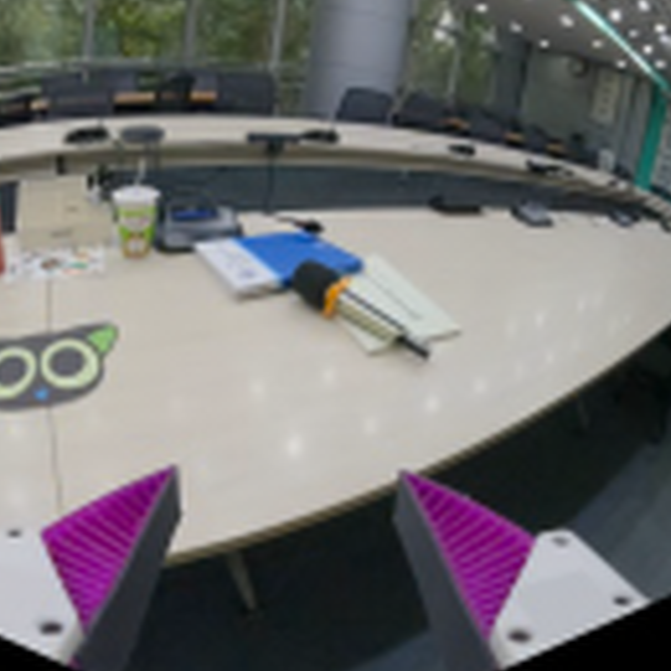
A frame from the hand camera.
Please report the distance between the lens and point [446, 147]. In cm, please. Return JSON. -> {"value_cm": 284.2}
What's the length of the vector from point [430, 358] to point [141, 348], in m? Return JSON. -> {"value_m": 0.452}
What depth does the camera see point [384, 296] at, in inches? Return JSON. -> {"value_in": 33.7}
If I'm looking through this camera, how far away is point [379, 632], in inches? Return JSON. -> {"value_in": 39.3}
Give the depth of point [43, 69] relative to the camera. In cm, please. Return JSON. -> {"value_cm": 361.1}
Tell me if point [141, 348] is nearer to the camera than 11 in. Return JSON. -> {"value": false}
